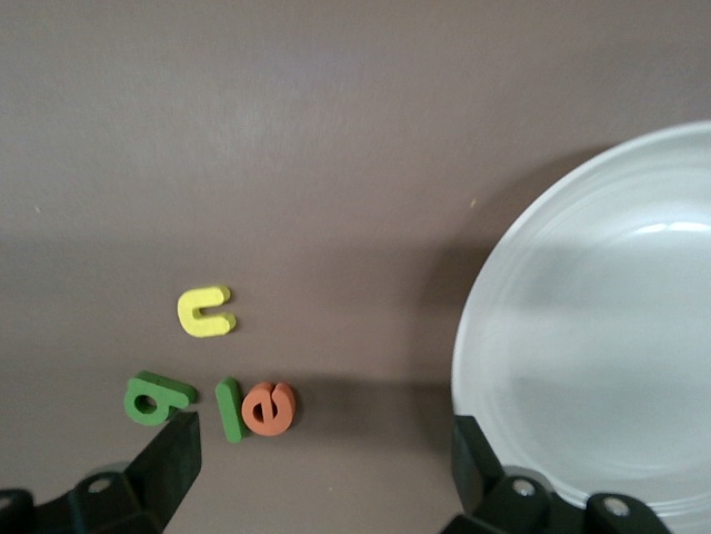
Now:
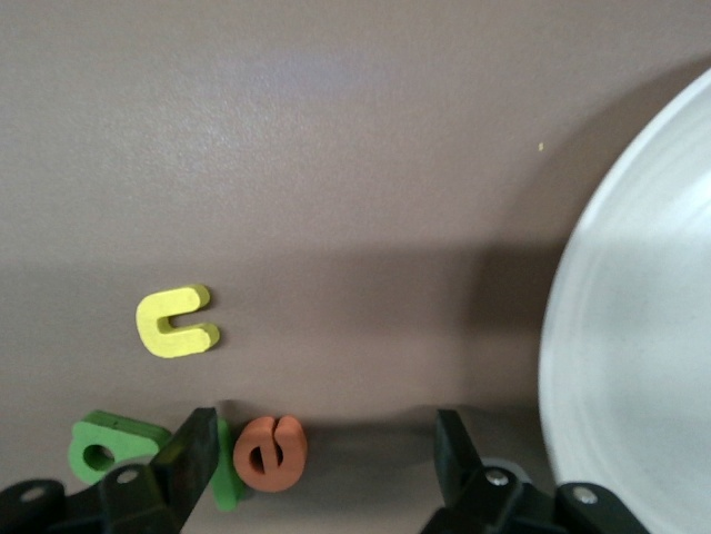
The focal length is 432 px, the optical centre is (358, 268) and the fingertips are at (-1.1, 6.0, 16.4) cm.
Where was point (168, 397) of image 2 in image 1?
[196, 364]
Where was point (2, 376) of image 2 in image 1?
[77, 342]
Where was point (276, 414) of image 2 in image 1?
[273, 379]
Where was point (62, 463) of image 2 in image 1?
[119, 407]
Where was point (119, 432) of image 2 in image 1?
[160, 387]
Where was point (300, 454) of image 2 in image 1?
[289, 410]
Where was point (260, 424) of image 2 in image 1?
[262, 387]
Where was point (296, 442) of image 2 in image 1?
[287, 401]
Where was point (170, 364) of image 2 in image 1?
[199, 341]
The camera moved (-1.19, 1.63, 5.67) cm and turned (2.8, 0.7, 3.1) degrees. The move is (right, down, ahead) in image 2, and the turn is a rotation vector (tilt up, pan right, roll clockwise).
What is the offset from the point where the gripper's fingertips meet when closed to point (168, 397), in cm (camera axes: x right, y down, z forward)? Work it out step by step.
In image 1: (196, 364)
Lens distortion: small
Corrected for the turn = (196, 364) rotated by (-2.8, -0.7, -3.1) degrees = (194, 396)
Disparity in x = 194 - 168 = 26 px
Pixels from centre = 194 - 358 = -164 px
Depth = (focal length × move right - pixels from centre × move ahead) / disparity = (432 × (-1.19) - (-164) × 5.67) / 26 = (-514.08 - (-929.88)) / 26 = 415.8 / 26 = 16.0 cm
Right of the camera = (x - centre x) × depth / focal length = (168 - 358) × 16.0 / 432 = -7.0 cm
Down from the camera = (y - centre y) × depth / focal length = (397 - 268) × 16.0 / 432 = 4.8 cm
Offset = (right, down, depth) - fingertips = (-7.0, 4.8, 16.0) - (-1.1, 6.0, 16.4) = (-5.9, -1.2, -0.4) cm
Between the fingers? no
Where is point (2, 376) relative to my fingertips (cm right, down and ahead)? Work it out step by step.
In image 1: (77, 342)
Lens distortion: small
Corrected for the turn = (77, 342) rotated by (-2.8, -0.7, -3.1) degrees = (71, 380)
Disparity in x = 71 - 2 = 69 px
Pixels from centre = 71 - 358 = -287 px
Depth = (focal length × move right - pixels from centre × move ahead) / disparity = (432 × (-1.19) - (-287) × 5.67) / 69 = (-514.08 - (-1627.29)) / 69 = 1113.21 / 69 = 16.1 cm
Right of the camera ≈ -13.4 cm
Down from the camera ≈ 4.1 cm
Offset = (right, down, depth) - fingertips = (-13.4, 4.1, 16.1) - (-1.1, 6.0, 16.4) = (-12.3, -1.9, -0.3) cm
Between the fingers? no
